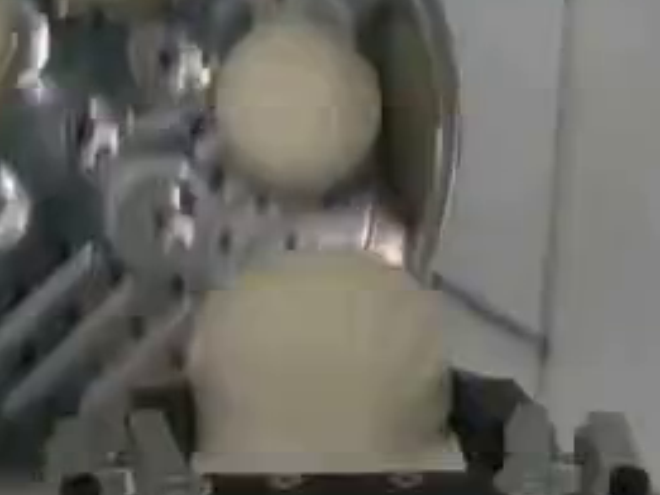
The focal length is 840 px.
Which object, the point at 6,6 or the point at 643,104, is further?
the point at 643,104

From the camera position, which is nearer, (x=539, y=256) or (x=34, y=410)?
(x=34, y=410)

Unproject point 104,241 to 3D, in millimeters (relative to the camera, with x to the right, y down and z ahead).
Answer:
(-100, -3, 367)

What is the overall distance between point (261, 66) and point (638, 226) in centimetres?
34.8

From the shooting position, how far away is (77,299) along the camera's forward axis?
36.0 cm

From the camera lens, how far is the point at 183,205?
38.0 centimetres

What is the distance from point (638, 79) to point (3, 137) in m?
0.45

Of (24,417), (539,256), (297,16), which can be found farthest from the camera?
(539,256)

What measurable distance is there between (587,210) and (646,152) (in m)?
0.07

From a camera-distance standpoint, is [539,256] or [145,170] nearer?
[145,170]

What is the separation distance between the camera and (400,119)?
35.9 centimetres

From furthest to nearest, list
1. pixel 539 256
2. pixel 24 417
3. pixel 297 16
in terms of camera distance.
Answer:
1. pixel 539 256
2. pixel 297 16
3. pixel 24 417

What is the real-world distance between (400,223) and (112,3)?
0.17 metres

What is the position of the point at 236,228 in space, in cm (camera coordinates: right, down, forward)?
(-4.4, -0.9, 38.8)

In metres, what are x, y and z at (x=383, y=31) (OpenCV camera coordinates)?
(0.023, -0.093, 0.359)

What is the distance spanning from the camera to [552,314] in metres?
0.57

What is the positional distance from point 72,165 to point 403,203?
0.15 metres

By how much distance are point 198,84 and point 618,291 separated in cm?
34.1

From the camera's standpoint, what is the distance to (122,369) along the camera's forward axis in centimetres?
36.3

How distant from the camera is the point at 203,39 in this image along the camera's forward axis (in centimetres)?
38.9

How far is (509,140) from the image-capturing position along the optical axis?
591 mm

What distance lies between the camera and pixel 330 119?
13.94 inches

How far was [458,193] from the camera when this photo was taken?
0.57 meters
